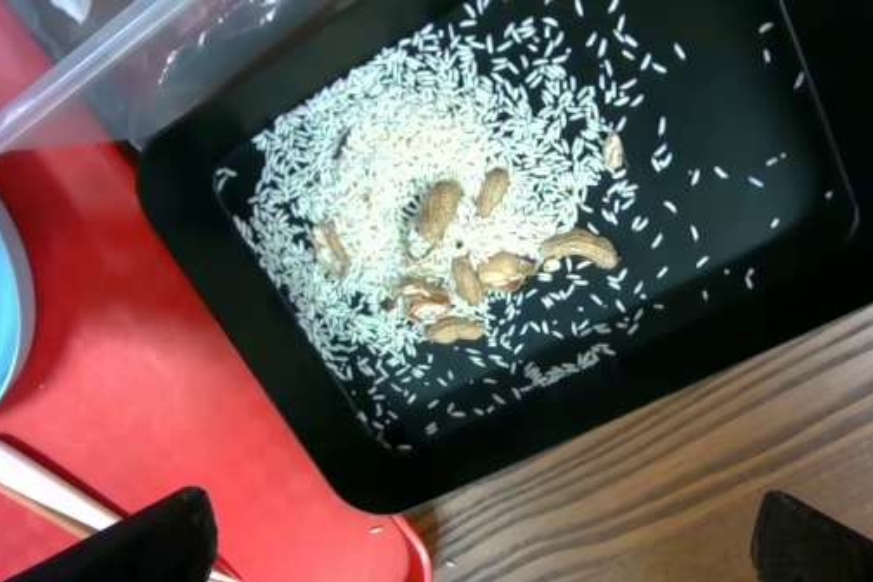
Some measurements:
left or right to line up w/ the thin pale handle seen at (0, 461)? left
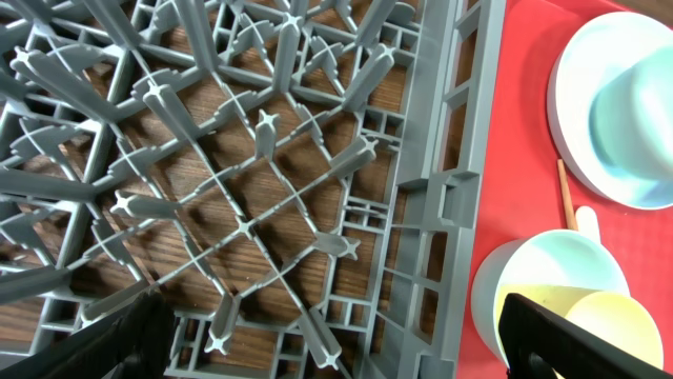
left or right to line up w/ the red tray seen at (519, 206)? right
